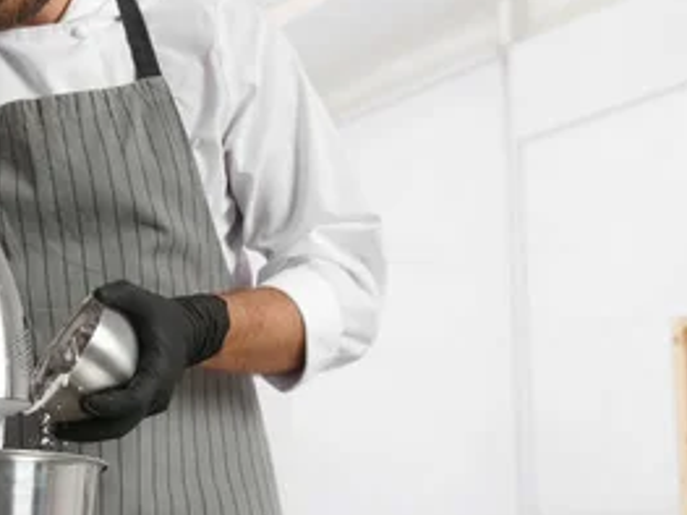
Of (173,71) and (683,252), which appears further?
(683,252)

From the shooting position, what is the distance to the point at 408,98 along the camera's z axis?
19.3 ft

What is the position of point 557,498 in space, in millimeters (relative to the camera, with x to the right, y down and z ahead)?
(634, 714, 5071)

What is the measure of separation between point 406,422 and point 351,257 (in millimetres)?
4348

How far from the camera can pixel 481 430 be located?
5380 millimetres

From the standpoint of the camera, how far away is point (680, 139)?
188 inches

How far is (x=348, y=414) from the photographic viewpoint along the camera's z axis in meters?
5.98

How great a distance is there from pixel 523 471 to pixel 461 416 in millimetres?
350

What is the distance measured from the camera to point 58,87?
1477mm

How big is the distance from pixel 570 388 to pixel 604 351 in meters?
0.18

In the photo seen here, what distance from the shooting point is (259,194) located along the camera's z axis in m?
1.48

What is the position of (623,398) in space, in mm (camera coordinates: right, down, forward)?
(796, 402, 4877)

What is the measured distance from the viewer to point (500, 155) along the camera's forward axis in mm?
5457

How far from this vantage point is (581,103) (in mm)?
5116

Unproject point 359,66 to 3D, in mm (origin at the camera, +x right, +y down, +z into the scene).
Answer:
(57, -693, 6081)

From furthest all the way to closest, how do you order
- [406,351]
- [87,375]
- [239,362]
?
[406,351] → [239,362] → [87,375]

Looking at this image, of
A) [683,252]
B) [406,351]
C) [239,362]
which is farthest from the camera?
[406,351]

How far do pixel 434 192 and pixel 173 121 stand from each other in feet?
14.1

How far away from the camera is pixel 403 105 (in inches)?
233

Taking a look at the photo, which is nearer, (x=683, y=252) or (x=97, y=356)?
(x=97, y=356)

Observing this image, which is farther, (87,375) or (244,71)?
(244,71)

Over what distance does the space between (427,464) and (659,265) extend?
120cm

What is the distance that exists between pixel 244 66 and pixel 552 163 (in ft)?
12.6
